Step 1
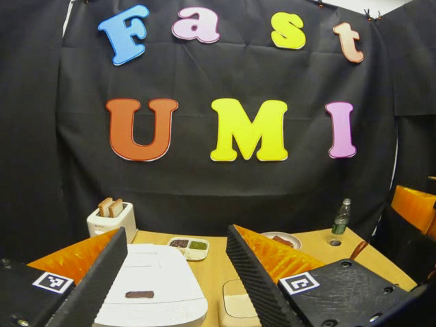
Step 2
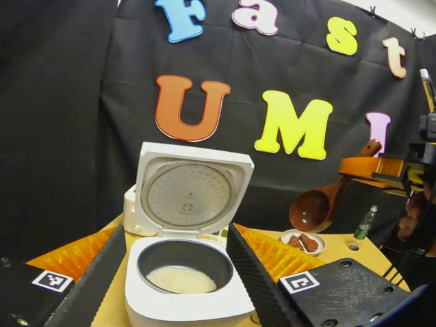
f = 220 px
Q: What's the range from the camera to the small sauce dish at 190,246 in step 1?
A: 74.8 cm.
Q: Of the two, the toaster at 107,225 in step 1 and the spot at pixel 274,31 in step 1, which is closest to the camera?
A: The toaster at 107,225 in step 1.
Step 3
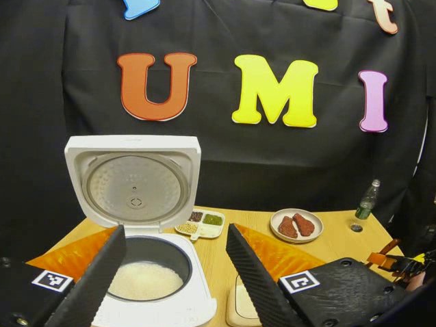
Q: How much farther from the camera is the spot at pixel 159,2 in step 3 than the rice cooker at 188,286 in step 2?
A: 20.1 cm.
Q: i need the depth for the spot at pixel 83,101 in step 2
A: 72.5 cm.
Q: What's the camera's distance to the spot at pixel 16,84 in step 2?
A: 42.5 cm.
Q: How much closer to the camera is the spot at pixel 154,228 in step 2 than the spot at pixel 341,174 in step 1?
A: 46.6 cm.
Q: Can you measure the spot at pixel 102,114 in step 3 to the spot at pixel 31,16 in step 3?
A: 58.1 cm.
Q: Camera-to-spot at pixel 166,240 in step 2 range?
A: 46.3 cm.
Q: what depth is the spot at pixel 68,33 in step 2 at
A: 53.0 cm.
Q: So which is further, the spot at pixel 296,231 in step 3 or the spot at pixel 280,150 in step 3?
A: The spot at pixel 280,150 in step 3.
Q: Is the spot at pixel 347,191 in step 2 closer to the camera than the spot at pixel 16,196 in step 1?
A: No.
